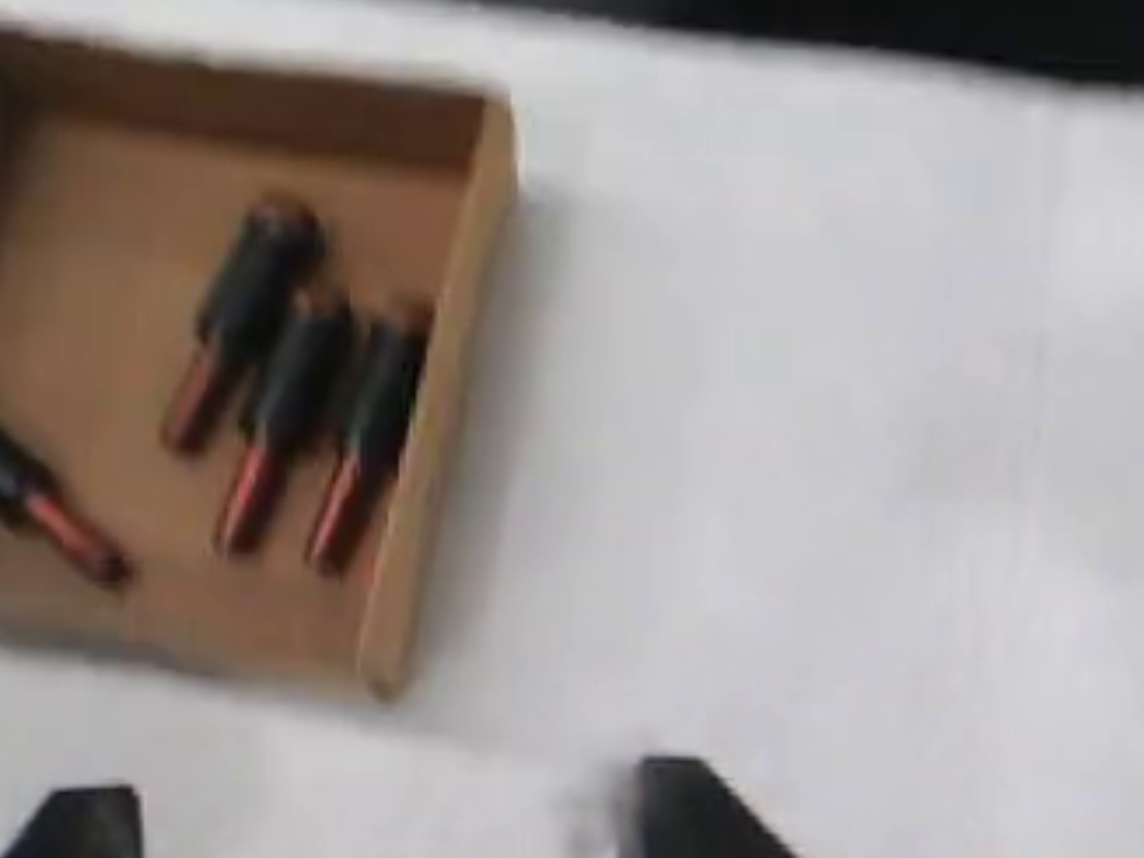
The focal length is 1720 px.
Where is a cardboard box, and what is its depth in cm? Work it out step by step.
Position in the image: (68, 246)
Edge pixels: (73, 643), (205, 63)
Apparent size = √((205 − 73)² + (643 − 63)²) = 595 px
Real size ≈ 14.1 cm
Depth = focal length × real size ÷ apparent size = 1720 × 14.1 ÷ 595 = 40.8 cm
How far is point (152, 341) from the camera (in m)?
0.425
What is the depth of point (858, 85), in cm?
41.2
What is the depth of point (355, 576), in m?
0.400
